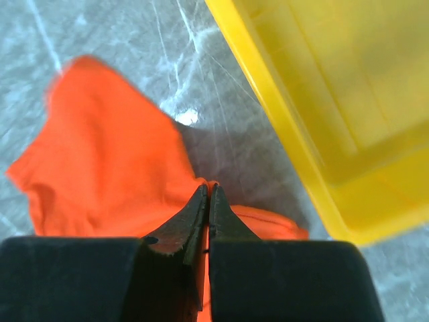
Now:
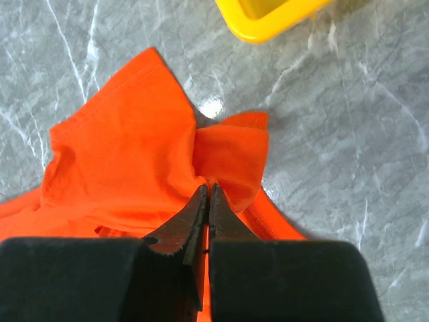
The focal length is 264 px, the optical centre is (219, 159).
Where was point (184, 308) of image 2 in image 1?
on the gripper
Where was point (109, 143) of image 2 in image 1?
hidden
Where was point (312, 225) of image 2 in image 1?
out of view
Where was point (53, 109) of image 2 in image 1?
hidden
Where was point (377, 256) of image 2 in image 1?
out of view
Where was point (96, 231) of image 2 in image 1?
out of view
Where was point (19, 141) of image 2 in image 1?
hidden
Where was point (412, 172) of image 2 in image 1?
out of view
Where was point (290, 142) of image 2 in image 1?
hidden
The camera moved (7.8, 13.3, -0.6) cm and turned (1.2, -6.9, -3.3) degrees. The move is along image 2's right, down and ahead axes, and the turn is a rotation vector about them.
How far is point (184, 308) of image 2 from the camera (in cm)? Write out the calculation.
In image 1: it moves with the camera, so can't triangulate
Depth by eye: about 6.7 cm
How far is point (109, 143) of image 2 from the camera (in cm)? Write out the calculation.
In image 1: hidden, so can't triangulate
Depth by eye: about 26.3 cm
